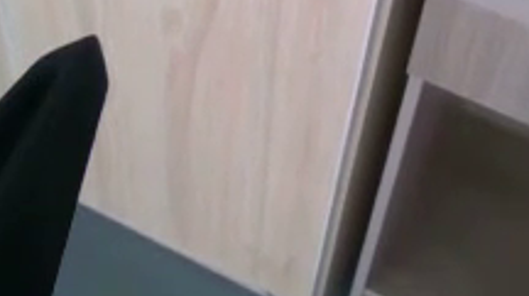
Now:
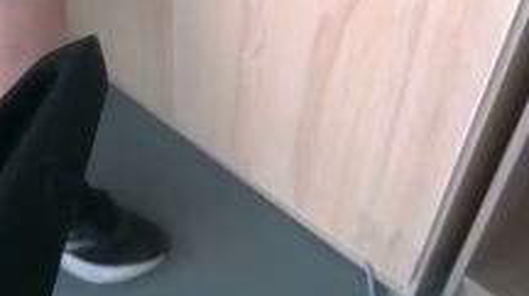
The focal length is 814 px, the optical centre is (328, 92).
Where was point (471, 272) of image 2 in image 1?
[371, 285]
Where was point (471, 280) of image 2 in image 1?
[372, 292]
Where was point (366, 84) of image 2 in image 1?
[230, 118]
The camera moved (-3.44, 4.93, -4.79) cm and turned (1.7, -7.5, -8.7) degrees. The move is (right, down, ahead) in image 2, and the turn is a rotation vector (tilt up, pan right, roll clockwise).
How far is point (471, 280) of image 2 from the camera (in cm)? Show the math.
In image 1: (372, 292)
Lens distortion: small
With the camera's turn undone = (372, 292) rotated by (-1.7, 7.5, 8.7) degrees = (447, 333)
Shift in y = 333 − 280 = 53 px
Pixels from centre = 333 − 92 = 241 px
Depth = (focal length × move down − pixels from centre × move ahead) ÷ shift = (814 × 4.93 − 241 × (-4.79)) ÷ 53 = (4013.02 − (-1154.39)) ÷ 53 = 5167.41 ÷ 53 = 97.5 cm
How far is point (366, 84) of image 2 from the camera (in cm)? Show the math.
In image 1: (230, 118)
Lens distortion: small
With the camera's turn undone = (230, 118) rotated by (-1.7, 7.5, 8.7) degrees = (332, 135)
Shift in y = 135 − 84 = 51 px
Pixels from centre = 135 − 92 = 43 px
Depth = (focal length × move down − pixels from centre × move ahead) ÷ shift = (814 × 4.93 − 43 × (-4.79)) ÷ 51 = (4013.02 − (-205.97)) ÷ 51 = 4218.99 ÷ 51 = 82.7 cm
